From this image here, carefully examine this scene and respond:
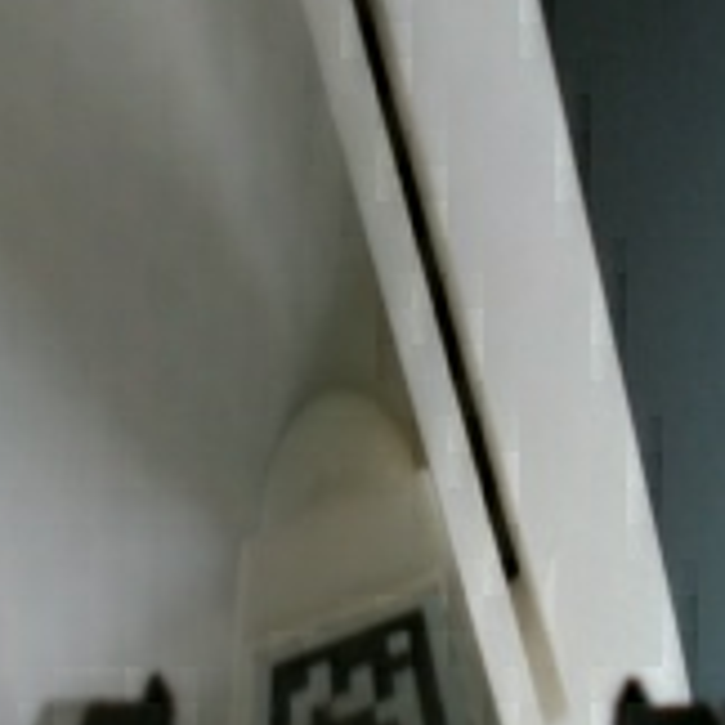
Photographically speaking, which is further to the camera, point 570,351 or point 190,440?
point 190,440

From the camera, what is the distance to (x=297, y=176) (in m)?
0.130

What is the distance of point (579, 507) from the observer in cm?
11.6

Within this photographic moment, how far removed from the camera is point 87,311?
0.429 ft

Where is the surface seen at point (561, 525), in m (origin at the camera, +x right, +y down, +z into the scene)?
(0.032, 0.015, 0.116)

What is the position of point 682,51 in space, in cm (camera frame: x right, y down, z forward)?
(6.0, -3.3, 13.5)

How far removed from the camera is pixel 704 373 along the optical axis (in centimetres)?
14.6

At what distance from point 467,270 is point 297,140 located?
0.038 metres

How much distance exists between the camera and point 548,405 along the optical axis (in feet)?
0.368

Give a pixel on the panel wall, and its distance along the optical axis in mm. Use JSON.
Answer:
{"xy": [467, 284], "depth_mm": 108}

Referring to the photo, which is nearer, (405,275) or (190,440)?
(405,275)

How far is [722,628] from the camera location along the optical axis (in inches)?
6.15

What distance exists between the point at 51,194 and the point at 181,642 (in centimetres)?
5.5

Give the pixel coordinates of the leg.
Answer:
(369, 686)

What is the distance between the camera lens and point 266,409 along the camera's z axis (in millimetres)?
137

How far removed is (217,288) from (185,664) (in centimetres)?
4.5

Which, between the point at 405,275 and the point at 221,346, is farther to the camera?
the point at 221,346

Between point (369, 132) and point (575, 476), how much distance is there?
4.6 cm

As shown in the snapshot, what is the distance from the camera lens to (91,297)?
0.130 metres
